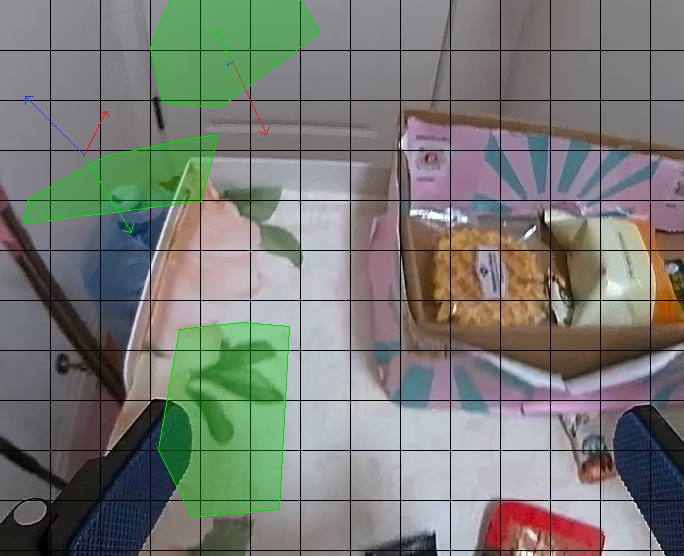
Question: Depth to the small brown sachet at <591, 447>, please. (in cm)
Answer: 28.6

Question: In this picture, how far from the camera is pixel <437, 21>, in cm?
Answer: 106.4

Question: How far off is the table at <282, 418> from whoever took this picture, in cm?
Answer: 30.8

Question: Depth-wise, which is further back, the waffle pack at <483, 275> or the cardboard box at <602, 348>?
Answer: waffle pack

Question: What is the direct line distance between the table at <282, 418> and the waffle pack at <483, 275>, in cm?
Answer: 16.4

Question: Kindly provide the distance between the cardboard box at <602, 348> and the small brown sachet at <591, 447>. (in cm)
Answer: 8.9

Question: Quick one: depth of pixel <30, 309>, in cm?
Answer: 83.1

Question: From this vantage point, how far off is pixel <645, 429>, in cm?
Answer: 8.5

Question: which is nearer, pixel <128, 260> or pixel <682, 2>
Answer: pixel <682, 2>

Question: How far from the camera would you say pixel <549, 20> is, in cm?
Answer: 91.9

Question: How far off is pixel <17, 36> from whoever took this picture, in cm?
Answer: 68.3

